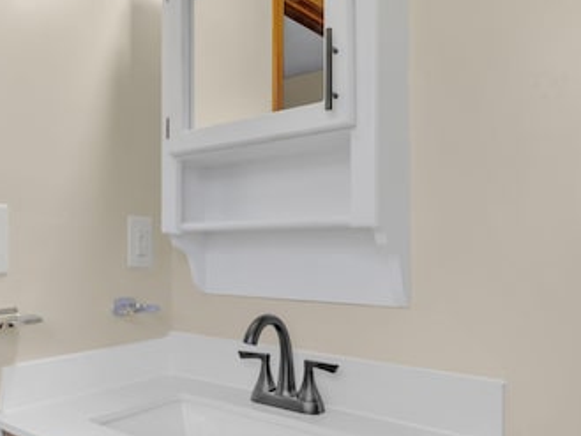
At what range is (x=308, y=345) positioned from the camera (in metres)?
1.14

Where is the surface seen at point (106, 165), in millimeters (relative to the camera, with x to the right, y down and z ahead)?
(-442, -127, 1171)

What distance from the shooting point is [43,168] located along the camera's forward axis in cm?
103

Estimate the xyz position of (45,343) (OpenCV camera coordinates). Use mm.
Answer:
(-527, 269, 1016)

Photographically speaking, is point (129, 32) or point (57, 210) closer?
point (57, 210)

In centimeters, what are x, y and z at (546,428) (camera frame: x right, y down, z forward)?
(41, 35, 91)

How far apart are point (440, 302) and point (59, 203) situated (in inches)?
31.6

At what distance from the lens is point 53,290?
3.41 ft

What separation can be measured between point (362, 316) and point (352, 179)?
316 mm

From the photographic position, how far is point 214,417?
43.0 inches

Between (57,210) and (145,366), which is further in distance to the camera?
(145,366)

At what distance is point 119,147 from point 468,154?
76cm

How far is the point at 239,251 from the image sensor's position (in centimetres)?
123

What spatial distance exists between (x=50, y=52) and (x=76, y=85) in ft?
0.29

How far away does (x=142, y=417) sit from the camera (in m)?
1.04

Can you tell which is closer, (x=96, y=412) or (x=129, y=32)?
(x=96, y=412)

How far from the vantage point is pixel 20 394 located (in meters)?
0.96

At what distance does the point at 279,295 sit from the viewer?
1177 mm

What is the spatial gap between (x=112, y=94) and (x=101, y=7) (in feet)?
0.65

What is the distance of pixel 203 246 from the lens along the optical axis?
49.5 inches

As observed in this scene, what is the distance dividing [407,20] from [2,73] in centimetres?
80
